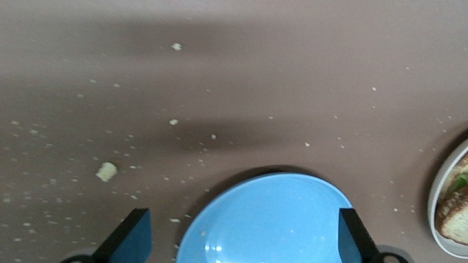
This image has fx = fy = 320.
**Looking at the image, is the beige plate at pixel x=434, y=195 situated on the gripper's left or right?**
Right.

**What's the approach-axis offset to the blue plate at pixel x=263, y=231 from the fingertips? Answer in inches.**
~7.0 in.

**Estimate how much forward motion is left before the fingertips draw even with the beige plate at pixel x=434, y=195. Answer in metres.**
~0.207 m.

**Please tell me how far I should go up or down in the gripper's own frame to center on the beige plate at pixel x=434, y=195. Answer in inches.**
Down by 3.0 in.

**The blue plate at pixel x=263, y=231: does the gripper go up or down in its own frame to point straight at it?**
Down.

